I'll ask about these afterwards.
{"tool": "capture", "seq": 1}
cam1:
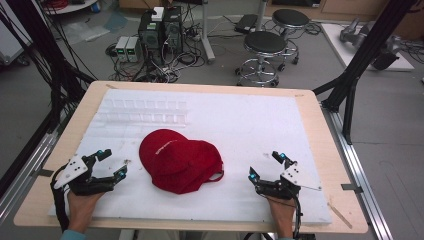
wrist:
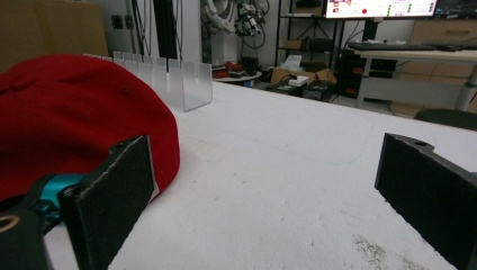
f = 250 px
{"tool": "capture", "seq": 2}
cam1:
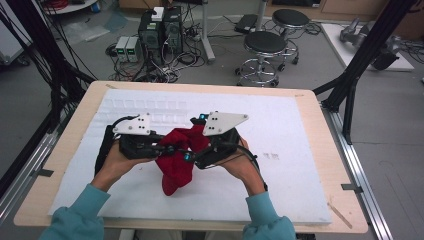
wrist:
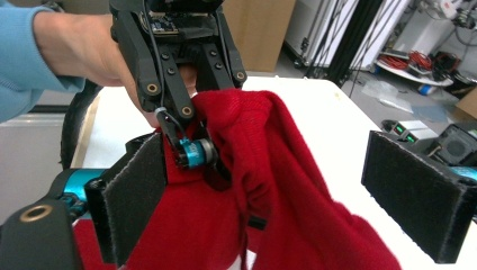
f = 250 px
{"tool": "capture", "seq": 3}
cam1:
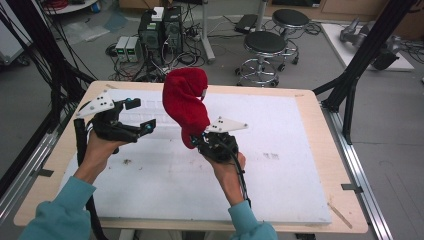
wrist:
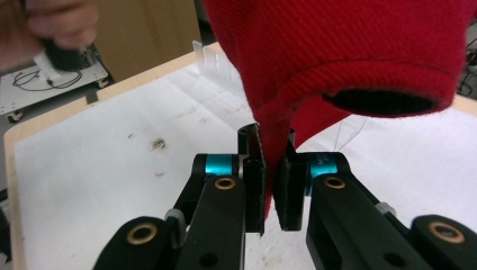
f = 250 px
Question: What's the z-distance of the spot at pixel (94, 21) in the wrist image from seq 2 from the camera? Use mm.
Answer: 173 mm

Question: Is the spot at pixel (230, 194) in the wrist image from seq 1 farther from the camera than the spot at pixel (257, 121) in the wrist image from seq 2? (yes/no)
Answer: yes

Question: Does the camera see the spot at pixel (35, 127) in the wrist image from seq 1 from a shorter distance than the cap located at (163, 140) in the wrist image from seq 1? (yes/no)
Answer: yes

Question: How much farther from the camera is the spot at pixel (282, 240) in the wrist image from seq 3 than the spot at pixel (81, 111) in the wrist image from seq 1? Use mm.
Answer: 37 mm

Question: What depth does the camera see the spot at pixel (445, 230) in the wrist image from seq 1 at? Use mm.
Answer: 66 mm

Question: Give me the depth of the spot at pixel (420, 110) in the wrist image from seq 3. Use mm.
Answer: 77 mm

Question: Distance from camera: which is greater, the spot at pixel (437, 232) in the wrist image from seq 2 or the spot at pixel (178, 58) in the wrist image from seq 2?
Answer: the spot at pixel (178, 58) in the wrist image from seq 2

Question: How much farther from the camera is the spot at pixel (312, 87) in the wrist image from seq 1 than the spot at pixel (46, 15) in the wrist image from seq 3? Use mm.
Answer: 1616 mm

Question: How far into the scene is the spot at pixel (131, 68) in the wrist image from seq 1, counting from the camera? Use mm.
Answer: 425 mm

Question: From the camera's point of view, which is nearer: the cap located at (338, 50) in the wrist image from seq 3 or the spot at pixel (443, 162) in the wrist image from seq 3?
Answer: the cap located at (338, 50) in the wrist image from seq 3

